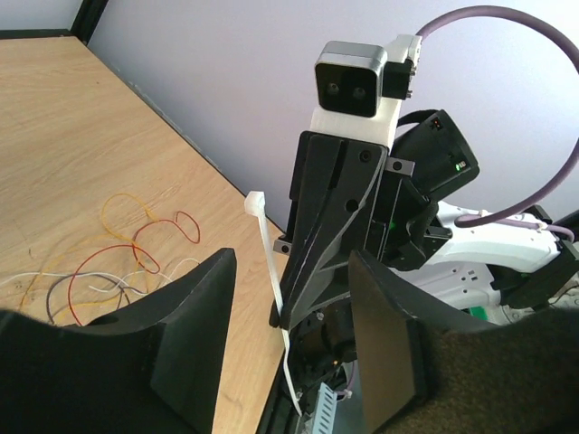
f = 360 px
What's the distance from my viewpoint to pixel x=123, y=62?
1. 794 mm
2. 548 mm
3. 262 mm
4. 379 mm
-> 1.
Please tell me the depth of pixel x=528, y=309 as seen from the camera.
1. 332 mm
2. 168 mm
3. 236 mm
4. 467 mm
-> 4.
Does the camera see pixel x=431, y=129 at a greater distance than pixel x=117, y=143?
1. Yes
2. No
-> 2.
